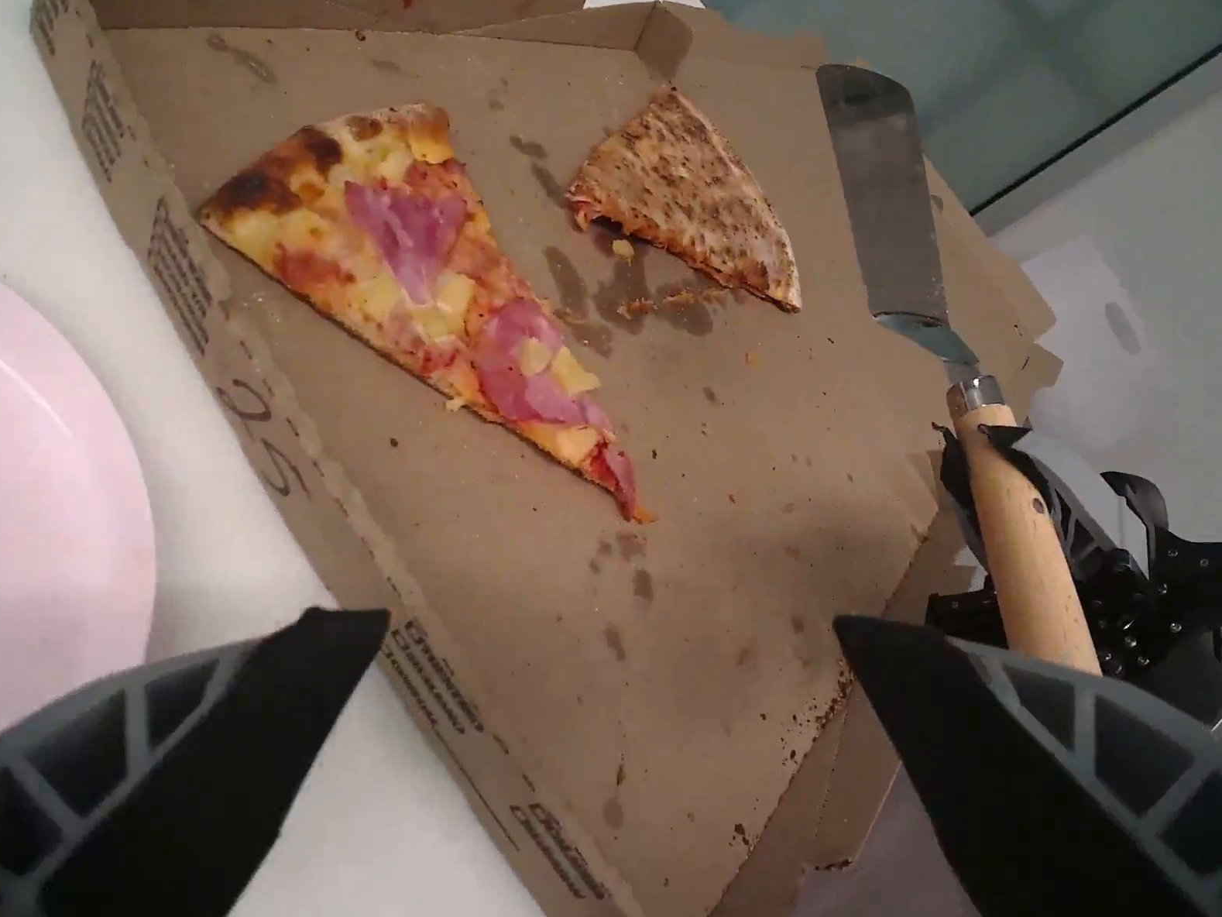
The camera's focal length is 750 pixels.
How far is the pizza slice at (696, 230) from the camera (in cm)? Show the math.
Physical span ≈ 13.1 cm
Endpoints: (610, 135), (751, 291)
Apparent span = √((751 − 610)² + (291 − 135)²) = 210 px
Distance = focal length × physical span / apparent span = 750 × 13.1 / 210 = 46.8 cm
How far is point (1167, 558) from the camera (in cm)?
27.6
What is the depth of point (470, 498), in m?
0.281
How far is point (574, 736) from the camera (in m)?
0.264
